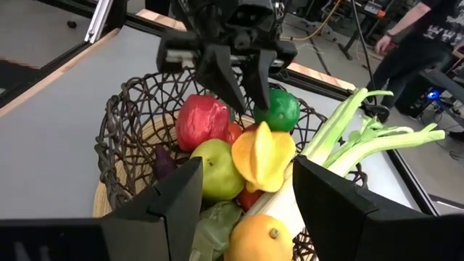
Query: I want to know the distance between the gripper fingertips and the yellow-green fruit at (216, 170).
Result: 158 mm.
Query: Should you shift left or right to be lined up with the red pepper at (201, 119)?
Result: Left.
Query: Is the yellow ridged fruit at (264, 154) less than 300 mm from where the fingers end? Answer yes or no.
Result: Yes.
